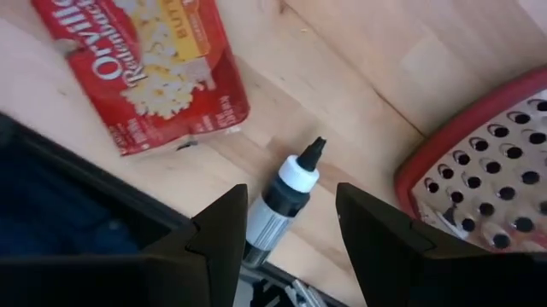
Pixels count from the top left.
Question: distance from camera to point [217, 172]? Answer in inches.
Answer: 9 in

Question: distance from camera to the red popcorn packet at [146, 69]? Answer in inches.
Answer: 7 in

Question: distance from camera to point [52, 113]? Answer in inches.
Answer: 8 in

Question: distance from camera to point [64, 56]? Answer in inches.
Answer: 7 in

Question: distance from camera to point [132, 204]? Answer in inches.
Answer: 9 in

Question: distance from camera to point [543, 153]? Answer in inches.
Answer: 6 in

